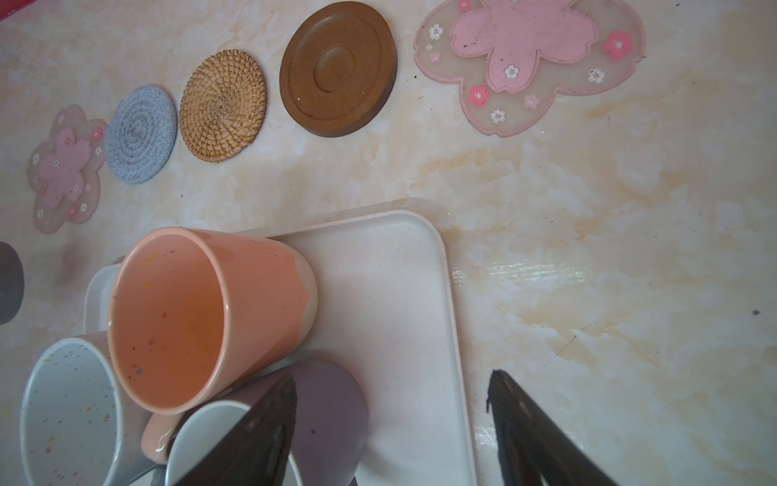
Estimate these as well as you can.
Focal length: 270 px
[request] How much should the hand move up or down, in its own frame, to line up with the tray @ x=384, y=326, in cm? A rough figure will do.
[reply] The up/down move of the end effector in its own frame that lines it up with the tray @ x=384, y=326 is 6cm down.
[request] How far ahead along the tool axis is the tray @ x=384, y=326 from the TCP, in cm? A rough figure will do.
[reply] 9cm.
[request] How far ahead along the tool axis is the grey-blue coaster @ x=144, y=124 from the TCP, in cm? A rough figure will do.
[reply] 26cm.
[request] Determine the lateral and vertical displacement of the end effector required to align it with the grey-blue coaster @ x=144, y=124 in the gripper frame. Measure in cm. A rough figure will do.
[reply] In the gripper frame, pointing the fingers straight at the grey-blue coaster @ x=144, y=124 calls for a shift of 27cm to the left and 6cm up.
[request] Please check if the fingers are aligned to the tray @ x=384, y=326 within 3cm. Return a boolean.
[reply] false
